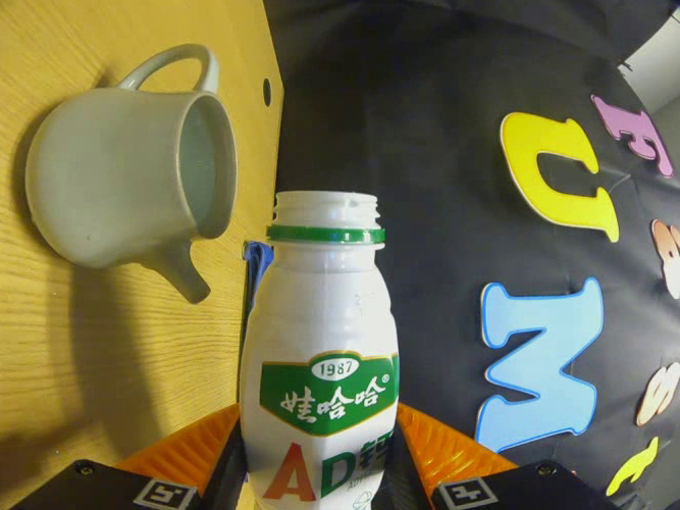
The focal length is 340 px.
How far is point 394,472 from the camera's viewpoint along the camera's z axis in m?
0.092

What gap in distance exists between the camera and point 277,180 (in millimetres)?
554

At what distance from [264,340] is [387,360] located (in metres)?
0.038

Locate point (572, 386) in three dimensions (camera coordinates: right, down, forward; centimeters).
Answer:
(42.2, 25.5, 42.7)

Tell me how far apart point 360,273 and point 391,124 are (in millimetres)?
540

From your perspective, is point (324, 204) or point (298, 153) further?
point (298, 153)

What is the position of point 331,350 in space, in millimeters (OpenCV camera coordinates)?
(-2, 29, 85)

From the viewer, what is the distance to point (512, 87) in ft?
1.820

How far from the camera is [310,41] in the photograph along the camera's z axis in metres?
0.595

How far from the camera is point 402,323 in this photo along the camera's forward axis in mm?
470

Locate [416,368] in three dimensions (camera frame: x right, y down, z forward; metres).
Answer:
(0.118, 0.192, 0.454)

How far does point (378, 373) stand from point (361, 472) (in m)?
0.048

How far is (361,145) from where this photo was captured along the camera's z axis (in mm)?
547

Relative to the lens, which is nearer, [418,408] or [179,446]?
[179,446]

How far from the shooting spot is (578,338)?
0.444 metres

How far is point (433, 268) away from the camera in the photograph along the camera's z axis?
48.5 cm

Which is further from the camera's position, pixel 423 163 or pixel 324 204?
pixel 423 163

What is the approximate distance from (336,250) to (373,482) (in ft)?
0.340

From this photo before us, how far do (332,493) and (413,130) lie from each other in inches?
23.29

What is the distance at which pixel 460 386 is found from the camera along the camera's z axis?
0.442 m

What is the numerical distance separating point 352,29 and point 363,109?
0.299 metres
